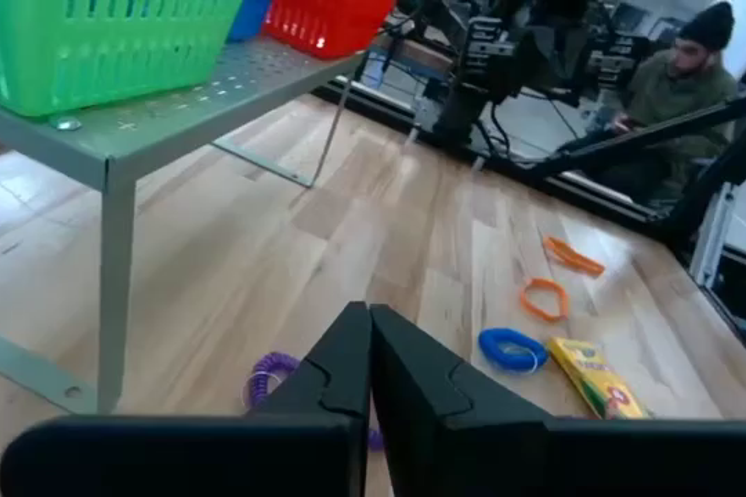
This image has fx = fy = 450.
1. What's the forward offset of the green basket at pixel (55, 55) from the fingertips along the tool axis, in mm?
approximately 35mm
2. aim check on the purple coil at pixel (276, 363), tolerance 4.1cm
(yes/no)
no
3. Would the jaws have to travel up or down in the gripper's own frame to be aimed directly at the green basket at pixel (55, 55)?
up
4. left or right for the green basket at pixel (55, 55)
left
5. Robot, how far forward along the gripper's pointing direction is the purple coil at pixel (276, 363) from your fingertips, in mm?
approximately 125mm
